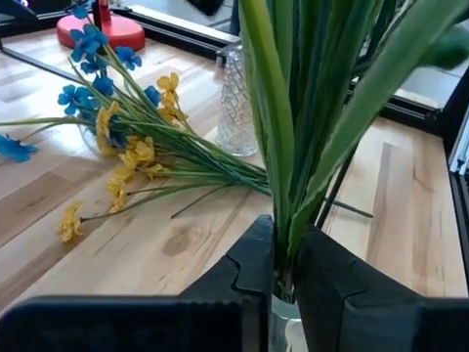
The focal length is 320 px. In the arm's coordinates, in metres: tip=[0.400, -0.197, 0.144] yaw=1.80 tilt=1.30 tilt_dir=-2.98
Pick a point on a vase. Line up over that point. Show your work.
Vase: at (235, 126)
Going straight down, the gripper lands at: (285, 234)
Gap right in the image ≈ -0.014 m
Gap up in the image ≈ 0.251 m
Image right, in the arm's axes = (cos(yaw), sin(yaw)) = (cos(1.80), sin(1.80)) = (-0.227, 0.974)
Image up, in the arm's axes = (-sin(yaw), cos(yaw)) = (-0.974, -0.227)
Move = gap right × image right + gap up × image up = -0.014 × (-0.227, 0.974) + 0.251 × (-0.974, -0.227) = (-0.241, -0.071) m
Target = tip + move = (0.400, -0.197) + (-0.241, -0.071) = (0.159, -0.268) m
Distance to move = √((-0.241)² + (-0.071)²) = 0.251 m
Already lined up (within 0.02 m)? 0.251 ≥ 0.02, so no
